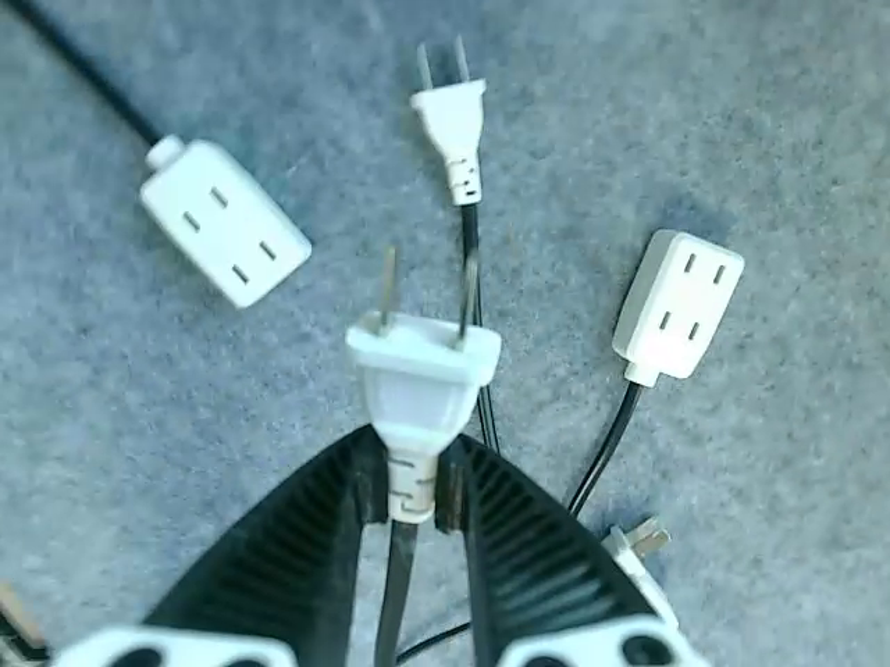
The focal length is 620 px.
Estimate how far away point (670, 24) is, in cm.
22.0
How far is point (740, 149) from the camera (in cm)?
23.3
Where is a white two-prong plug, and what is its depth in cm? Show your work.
Location: (449, 110)
Endpoints: (422, 120), (482, 122)
Apparent size = √((482 - 422)² + (122 - 120)²) = 60 px
Real size ≈ 2.0 cm
Distance from the camera = focal length · real size / apparent size = 620 · 2.0 / 60 = 20.7 cm
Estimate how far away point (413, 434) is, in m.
0.12
